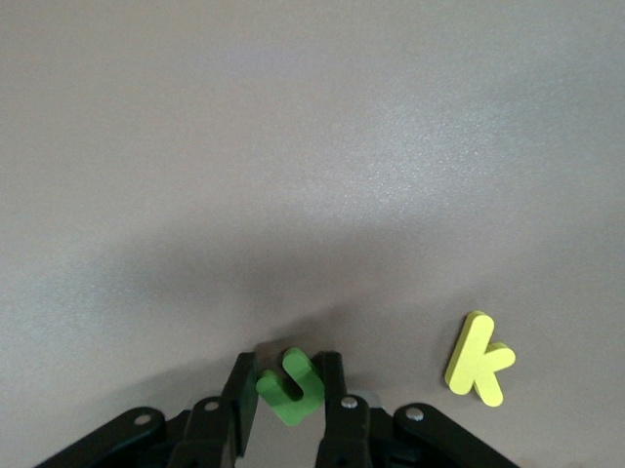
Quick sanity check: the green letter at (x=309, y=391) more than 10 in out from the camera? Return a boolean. false
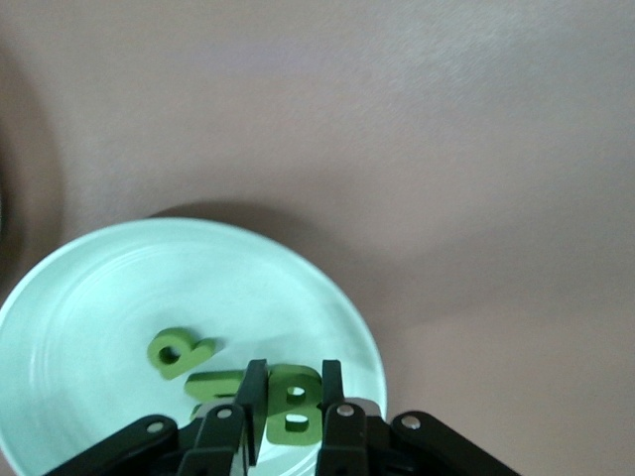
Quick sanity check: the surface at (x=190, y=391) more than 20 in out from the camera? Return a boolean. false
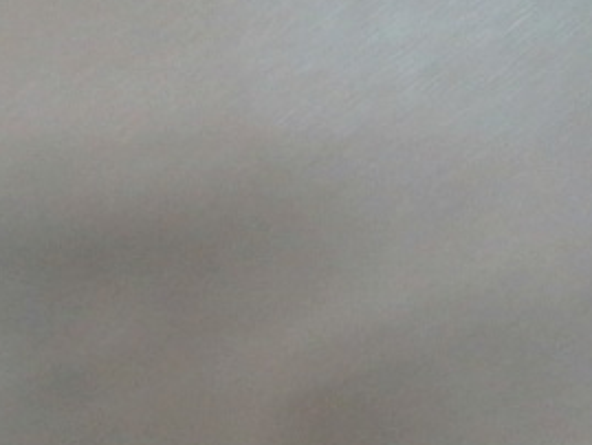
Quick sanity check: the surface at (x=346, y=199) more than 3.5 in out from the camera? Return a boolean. true
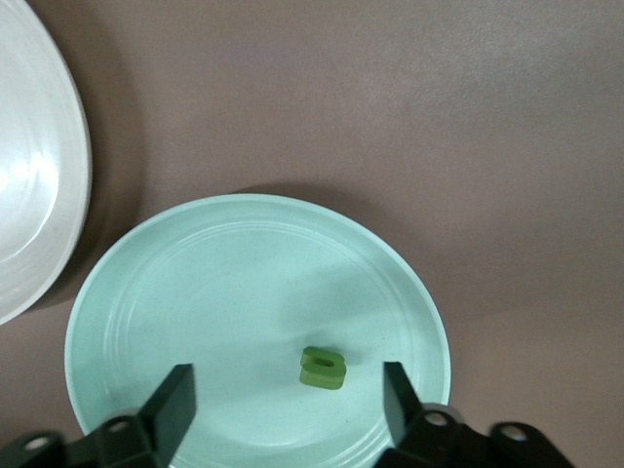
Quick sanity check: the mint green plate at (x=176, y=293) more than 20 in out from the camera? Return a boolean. false
